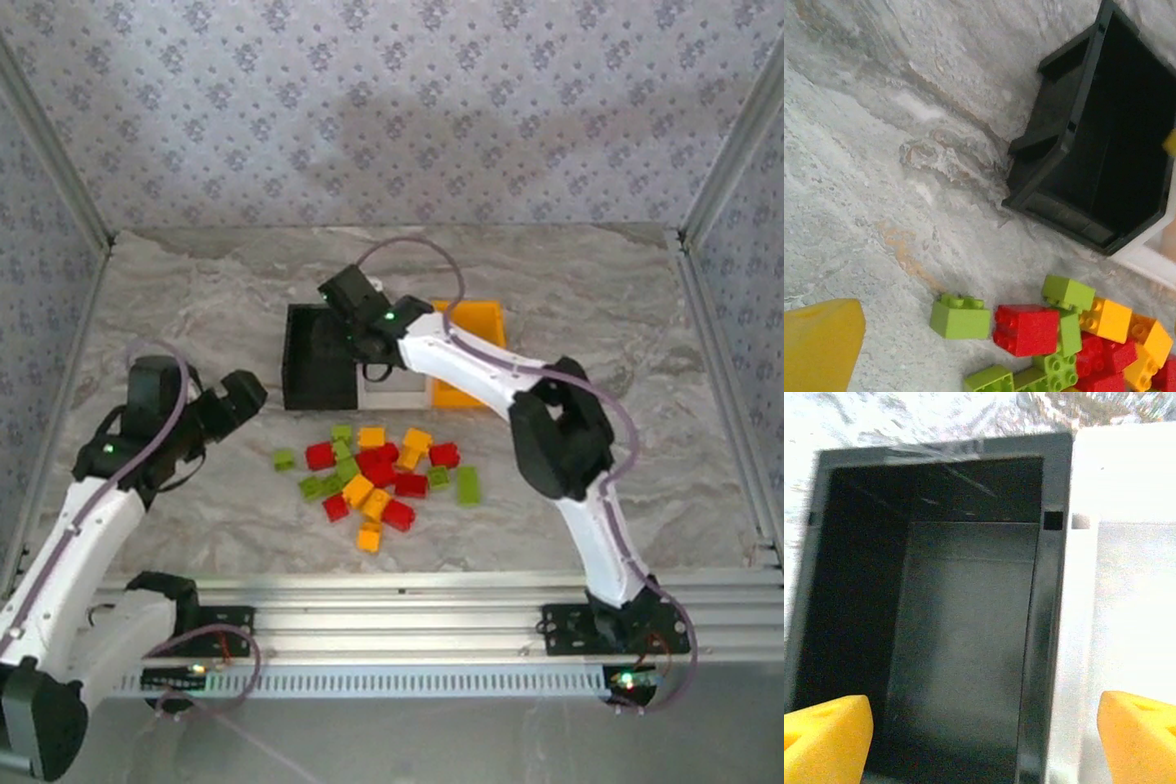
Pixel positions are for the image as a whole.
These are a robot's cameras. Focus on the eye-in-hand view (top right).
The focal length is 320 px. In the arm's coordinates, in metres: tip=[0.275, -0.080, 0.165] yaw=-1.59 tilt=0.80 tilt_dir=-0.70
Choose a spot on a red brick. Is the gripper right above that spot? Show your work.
Red brick: pixel (1027, 329)
Going straight down, the gripper lands at: (897, 274)
Gap right in the image ≈ 0.089 m
Gap up in the image ≈ -0.041 m
Image right, in the arm's axes = (cos(yaw), sin(yaw)) = (cos(-1.59), sin(-1.59)) = (-0.019, -1.000)
Image up, in the arm's axes = (-sin(yaw), cos(yaw)) = (1.000, -0.019)
Move = gap right × image right + gap up × image up = 0.089 × (-0.019, -1.000) + (-0.041) × (1.000, -0.019) = (-0.043, -0.088) m
Goal = tip + move = (0.275, -0.080) + (-0.043, -0.088) = (0.232, -0.168) m
Length of the move = √((-0.043)² + (-0.088)²) = 0.098 m
Lined up (within 0.02 m)? 0.098 ≥ 0.02, so no
